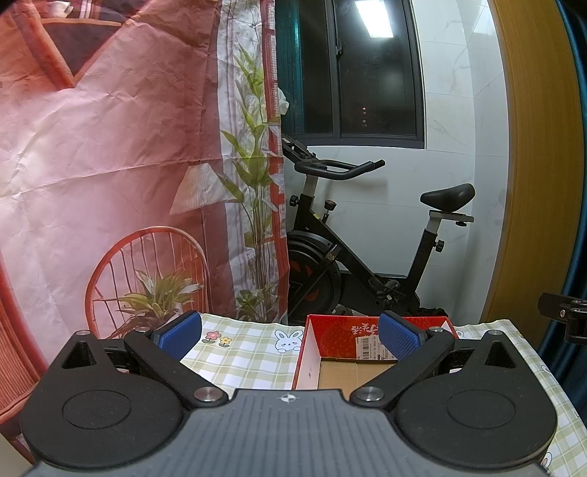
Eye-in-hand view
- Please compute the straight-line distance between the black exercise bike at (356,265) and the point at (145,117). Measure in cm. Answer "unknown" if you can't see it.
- About 104.4 cm
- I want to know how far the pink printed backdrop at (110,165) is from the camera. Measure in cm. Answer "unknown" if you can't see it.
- About 45.9 cm
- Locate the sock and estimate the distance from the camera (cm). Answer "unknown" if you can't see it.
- unknown
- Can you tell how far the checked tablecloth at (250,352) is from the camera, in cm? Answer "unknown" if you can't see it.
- About 62.9 cm
